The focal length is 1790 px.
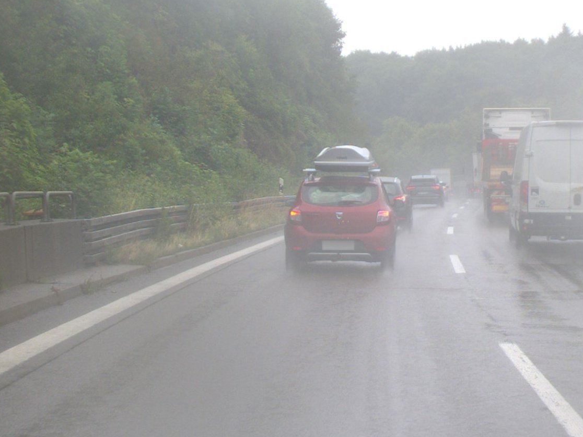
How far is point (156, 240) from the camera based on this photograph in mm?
30246

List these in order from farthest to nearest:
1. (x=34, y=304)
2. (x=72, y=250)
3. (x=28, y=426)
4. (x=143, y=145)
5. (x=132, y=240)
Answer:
(x=143, y=145) → (x=132, y=240) → (x=72, y=250) → (x=34, y=304) → (x=28, y=426)

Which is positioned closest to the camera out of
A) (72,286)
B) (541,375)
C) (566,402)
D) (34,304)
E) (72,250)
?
(566,402)

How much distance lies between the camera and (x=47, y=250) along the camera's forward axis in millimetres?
22679

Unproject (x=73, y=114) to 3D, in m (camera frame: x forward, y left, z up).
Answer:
(43.18, 5.24, 2.48)

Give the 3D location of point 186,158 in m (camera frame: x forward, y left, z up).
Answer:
(53.06, 3.10, 1.76)

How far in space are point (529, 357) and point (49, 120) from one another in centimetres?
2884

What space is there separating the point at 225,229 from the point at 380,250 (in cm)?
1078

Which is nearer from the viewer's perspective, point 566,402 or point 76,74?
point 566,402

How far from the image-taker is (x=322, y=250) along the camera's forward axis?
26.7 metres

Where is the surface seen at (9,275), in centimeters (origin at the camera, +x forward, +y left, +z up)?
(2037, 318, -64)

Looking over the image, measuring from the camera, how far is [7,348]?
611 inches

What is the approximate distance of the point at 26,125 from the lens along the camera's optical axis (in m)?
40.1

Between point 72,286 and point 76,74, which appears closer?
point 72,286

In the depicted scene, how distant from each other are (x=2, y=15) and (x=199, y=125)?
60.7ft

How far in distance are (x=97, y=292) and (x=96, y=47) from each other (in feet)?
100

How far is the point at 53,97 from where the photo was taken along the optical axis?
143 feet

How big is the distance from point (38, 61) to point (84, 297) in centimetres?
2310

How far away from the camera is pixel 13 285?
20582 millimetres

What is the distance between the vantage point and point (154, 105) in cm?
5486

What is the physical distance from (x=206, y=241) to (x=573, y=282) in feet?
23.2

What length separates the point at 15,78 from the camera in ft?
133

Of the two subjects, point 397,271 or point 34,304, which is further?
point 397,271
